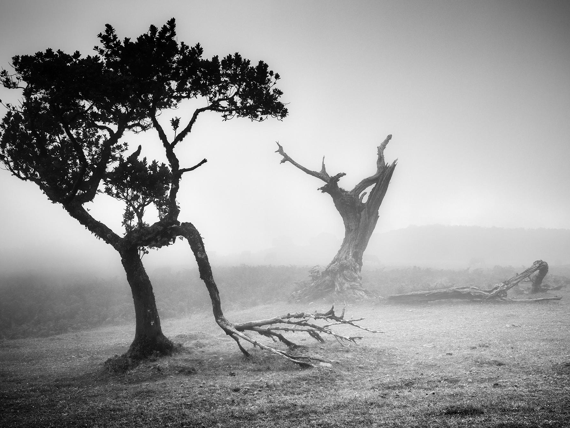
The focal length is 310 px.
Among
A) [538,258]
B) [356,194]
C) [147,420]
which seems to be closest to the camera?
[147,420]

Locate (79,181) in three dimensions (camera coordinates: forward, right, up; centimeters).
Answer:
(984, -657, 105)

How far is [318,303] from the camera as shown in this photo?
22517 mm

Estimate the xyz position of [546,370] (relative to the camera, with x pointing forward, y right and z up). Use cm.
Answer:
(686, 573, -343)

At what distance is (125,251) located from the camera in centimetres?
1024

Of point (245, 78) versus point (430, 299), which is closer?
point (245, 78)

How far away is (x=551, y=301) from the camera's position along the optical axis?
18.6 m

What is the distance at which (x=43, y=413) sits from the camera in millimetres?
6104

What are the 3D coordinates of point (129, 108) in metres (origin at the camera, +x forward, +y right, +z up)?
(10.37, -5.24, 3.55)

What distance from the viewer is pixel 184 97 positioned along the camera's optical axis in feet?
34.8

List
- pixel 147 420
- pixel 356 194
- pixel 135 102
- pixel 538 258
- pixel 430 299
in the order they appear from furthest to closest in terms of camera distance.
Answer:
1. pixel 538 258
2. pixel 356 194
3. pixel 430 299
4. pixel 135 102
5. pixel 147 420

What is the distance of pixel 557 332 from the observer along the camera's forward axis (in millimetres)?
11025

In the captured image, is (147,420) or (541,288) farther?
(541,288)

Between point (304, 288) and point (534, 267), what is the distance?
16148mm

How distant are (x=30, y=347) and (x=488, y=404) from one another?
55.8 feet

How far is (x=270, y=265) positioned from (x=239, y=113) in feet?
89.1

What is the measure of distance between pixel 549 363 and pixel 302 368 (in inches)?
231

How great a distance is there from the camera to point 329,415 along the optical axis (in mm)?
5330

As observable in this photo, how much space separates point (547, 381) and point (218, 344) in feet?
32.6

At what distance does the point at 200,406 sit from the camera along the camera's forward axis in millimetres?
6052

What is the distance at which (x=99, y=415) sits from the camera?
5782mm

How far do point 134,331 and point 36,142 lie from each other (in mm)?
11255

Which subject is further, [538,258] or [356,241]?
[538,258]
